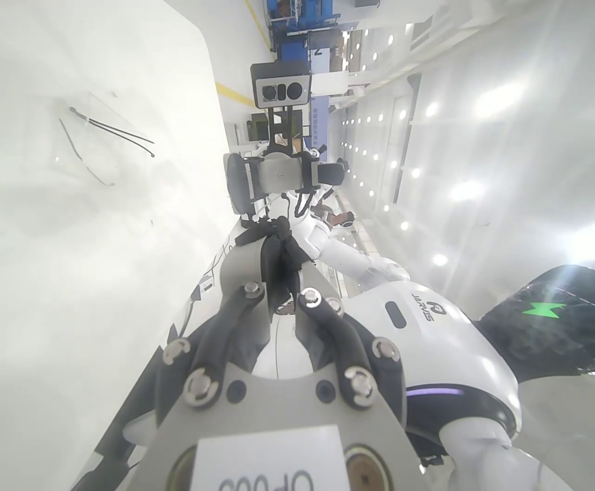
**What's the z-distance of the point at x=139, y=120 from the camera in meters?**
around 0.38 m

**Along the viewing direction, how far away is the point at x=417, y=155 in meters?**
around 5.09 m

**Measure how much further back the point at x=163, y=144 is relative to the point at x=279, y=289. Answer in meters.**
around 0.32 m

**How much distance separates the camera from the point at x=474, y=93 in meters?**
around 3.85 m

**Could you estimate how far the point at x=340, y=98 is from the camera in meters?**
around 6.05 m

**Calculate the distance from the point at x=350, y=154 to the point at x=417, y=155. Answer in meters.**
around 2.12 m

